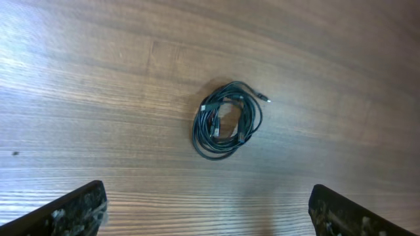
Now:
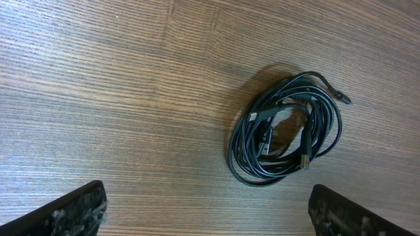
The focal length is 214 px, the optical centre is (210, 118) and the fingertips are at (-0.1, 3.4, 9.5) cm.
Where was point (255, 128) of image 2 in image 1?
[206, 116]
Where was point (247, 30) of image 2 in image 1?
[197, 59]
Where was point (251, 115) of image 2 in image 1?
[201, 107]
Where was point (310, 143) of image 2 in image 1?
[243, 126]
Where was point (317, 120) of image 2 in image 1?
[246, 111]
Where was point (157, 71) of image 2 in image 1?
[144, 85]
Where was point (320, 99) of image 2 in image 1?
[245, 97]
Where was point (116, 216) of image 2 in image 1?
[118, 184]
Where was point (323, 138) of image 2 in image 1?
[251, 122]
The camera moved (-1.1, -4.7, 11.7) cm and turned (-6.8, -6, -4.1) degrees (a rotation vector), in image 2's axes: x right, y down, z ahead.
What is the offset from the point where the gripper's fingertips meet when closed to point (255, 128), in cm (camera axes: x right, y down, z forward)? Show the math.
Match in image 1: (206, 116)
Lens distortion: small
Corrected for the turn = (206, 116) rotated by (6.8, 6, 4.1) degrees = (230, 91)
Parallax in y = 91 - 128 = -37 px
Pixels from centre = 91 - 118 = -27 px
Depth = (focal length * move down - pixels from centre * move ahead) / parallax = (214 * (-4.7) - (-27) * 11.7) / (-37) = (-1005.8 - (-315.9)) / (-37) = -689.9 / (-37) = 18.6 cm
Right of the camera = (x - centre x) * depth / focal length = (255 - 210) * 18.6 / 214 = 3.9 cm
Down from the camera = (y - centre y) * depth / focal length = (128 - 118) * 18.6 / 214 = 0.9 cm
From the fingertips = (right, down, depth) - fingertips = (3.9, 0.9, 18.6) - (-0.1, 3.4, 9.5) = (4.0, -2.5, 9.1) cm
Between the fingers? no
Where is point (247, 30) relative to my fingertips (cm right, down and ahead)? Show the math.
Match in image 1: (197, 59)
Lens distortion: small
Corrected for the turn = (197, 59) rotated by (6.8, 6, 4.1) degrees = (225, 31)
Parallax in x = 225 - 247 = -22 px
Pixels from centre = 225 - 210 = 15 px
Depth = (focal length * move right - pixels from centre * move ahead) / parallax = (214 * (-1.1) - 15 * 11.7) / (-22) = (-235.4 - 175.5) / (-22) = -410.9 / (-22) = 18.7 cm
Right of the camera = (x - centre x) * depth / focal length = (247 - 210) * 18.7 / 214 = 3.2 cm
Down from the camera = (y - centre y) * depth / focal length = (30 - 118) * 18.7 / 214 = -7.7 cm
From the fingertips = (right, down, depth) - fingertips = (3.2, -7.7, 18.7) - (-0.1, 3.4, 9.5) = (3.3, -11.1, 9.2) cm
Between the fingers? no
